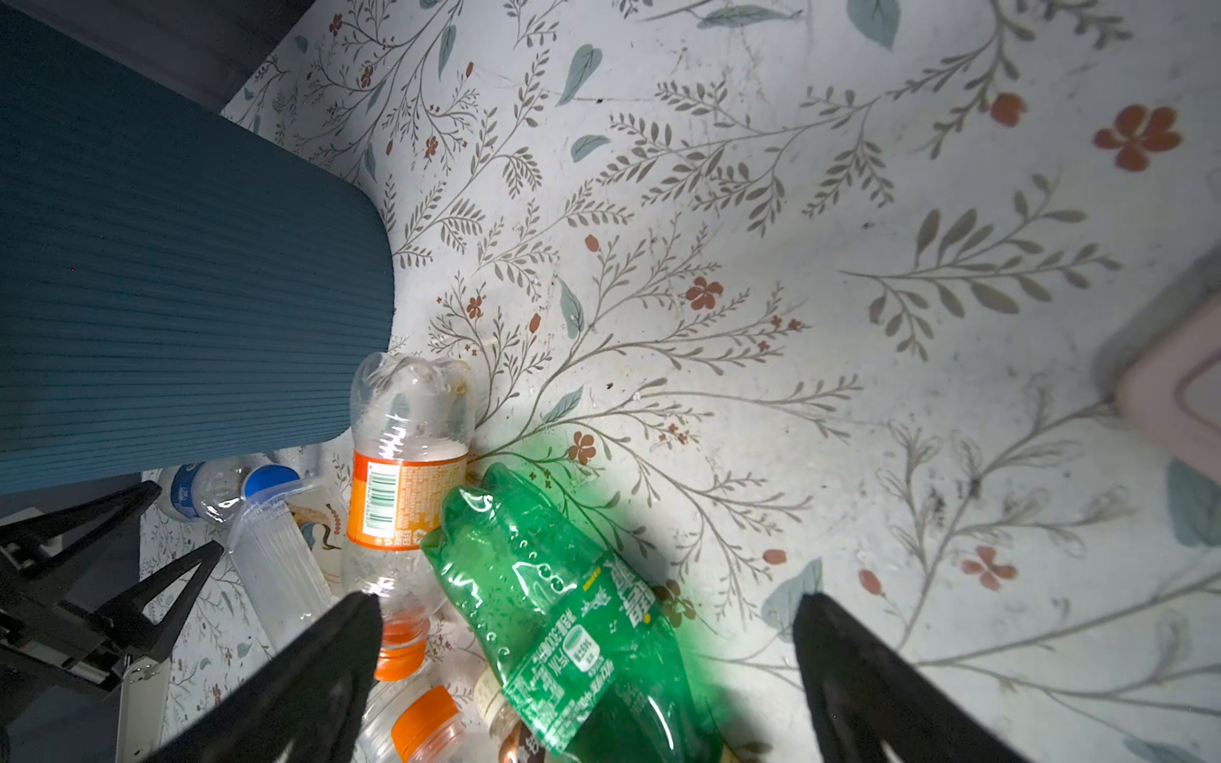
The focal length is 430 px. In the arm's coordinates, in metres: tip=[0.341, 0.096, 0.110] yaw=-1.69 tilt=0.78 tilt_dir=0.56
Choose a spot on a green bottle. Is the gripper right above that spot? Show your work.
Green bottle: pixel (568, 595)
Where the gripper would land: (710, 525)
Offset right in the picture ≈ -0.049 m
Offset up in the picture ≈ -0.025 m
Picture right, in the arm's axes = (cos(yaw), sin(yaw)) = (cos(-1.69), sin(-1.69)) = (-0.119, -0.993)
Picture up, in the arm's axes = (-sin(yaw), cos(yaw)) = (0.993, -0.119)
Move = offset right · picture right + offset up · picture up = -0.049 · (-0.119, -0.993) + (-0.025) · (0.993, -0.119) = (-0.019, 0.052) m
New position = tip + move = (0.341, 0.096) + (-0.019, 0.052) = (0.322, 0.148) m
Distance to move = √((-0.019)² + 0.052²) = 0.055 m
Lined up (within 0.02 m)? 0.055 ≥ 0.02, so no
